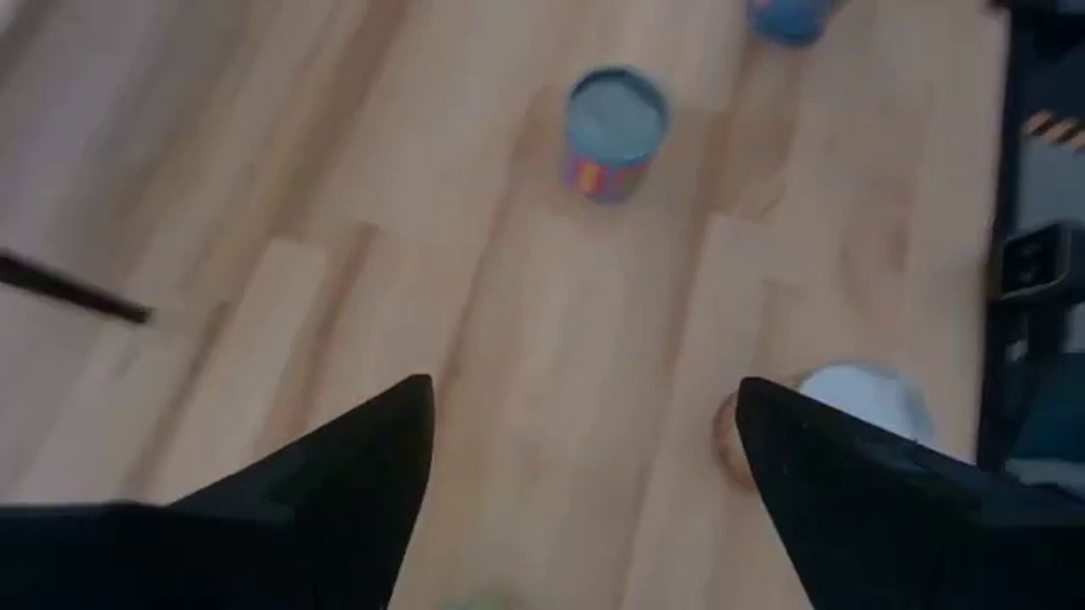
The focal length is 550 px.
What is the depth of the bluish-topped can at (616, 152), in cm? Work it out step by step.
True span ≈ 8.2 cm
Edges: (615, 201), (619, 67)
Apparent span = √((619 - 615)² + (201 - 67)²) = 134 px
Distance from the camera = focal length · true span / apparent span = 550 · 8.2 / 134 = 33.7 cm
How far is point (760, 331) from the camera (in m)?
0.361
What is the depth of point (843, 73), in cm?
41.5
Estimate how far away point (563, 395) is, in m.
0.343
